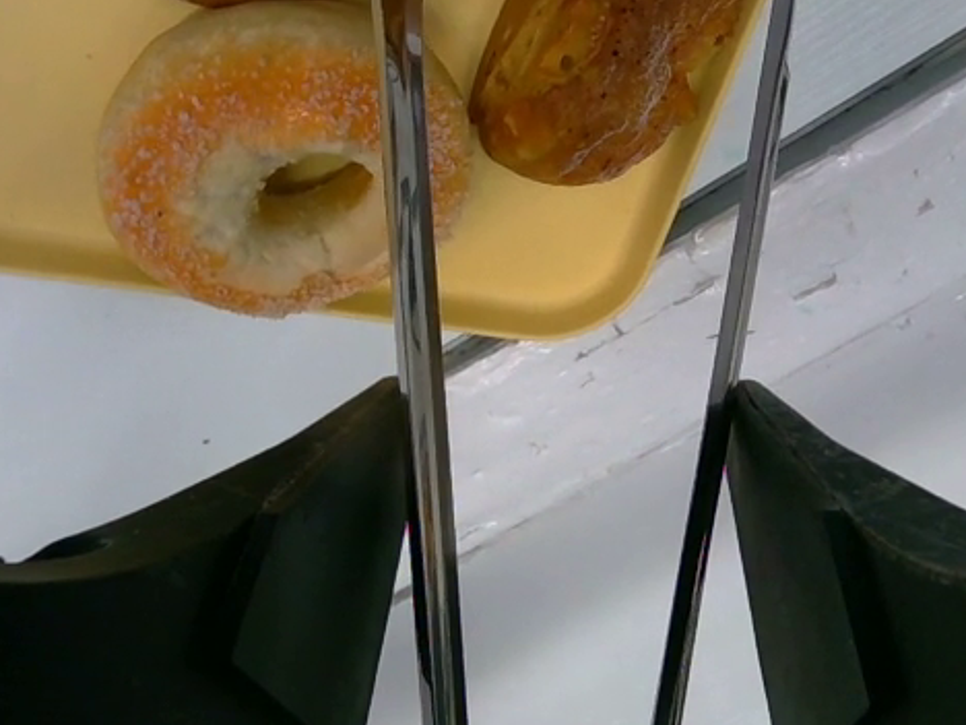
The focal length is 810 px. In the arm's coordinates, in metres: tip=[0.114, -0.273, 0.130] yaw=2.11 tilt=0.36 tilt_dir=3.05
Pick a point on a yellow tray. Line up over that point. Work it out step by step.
Yellow tray: at (46, 23)
Spot straight below the gripper: (510, 163)
Gap right in the picture ~ -0.110 m
Gap up in the picture ~ 0.042 m
Picture right, in the arm's axes = (cos(yaw), sin(yaw)) = (cos(2.11), sin(2.11)) = (-0.513, 0.858)
Picture up, in the arm's axes = (-sin(yaw), cos(yaw)) = (-0.858, -0.513)
Move = gap right * picture right + gap up * picture up = -0.110 * (-0.513, 0.858) + 0.042 * (-0.858, -0.513) = (0.020, -0.116) m
New position = tip + move = (0.114, -0.273) + (0.020, -0.116) = (0.134, -0.389) m
Distance to move = sqrt(0.020**2 + (-0.116)**2) = 0.118 m
Lined up before the move (within 0.02 m)? 0.118 >= 0.02, so no
